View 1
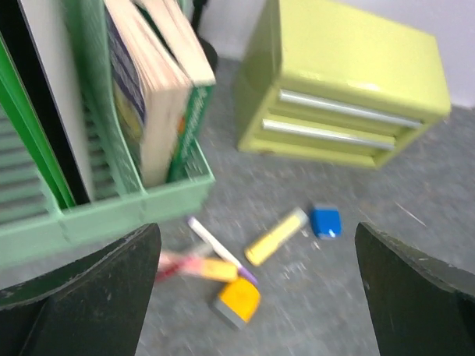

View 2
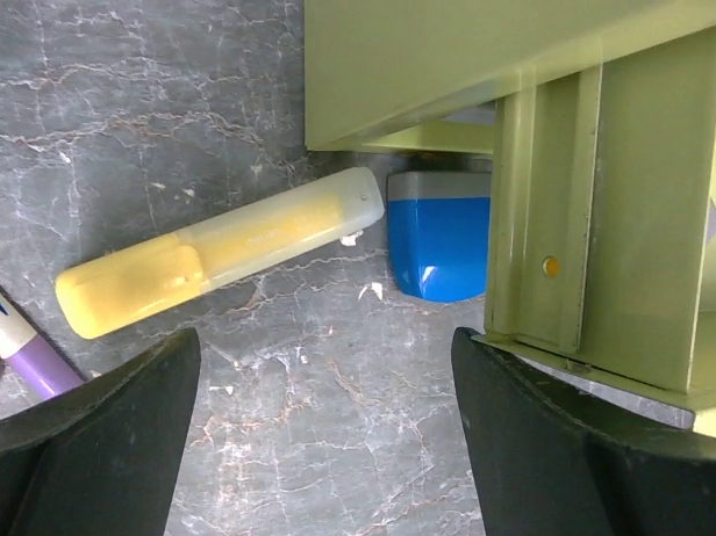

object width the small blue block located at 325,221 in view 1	4.7 cm
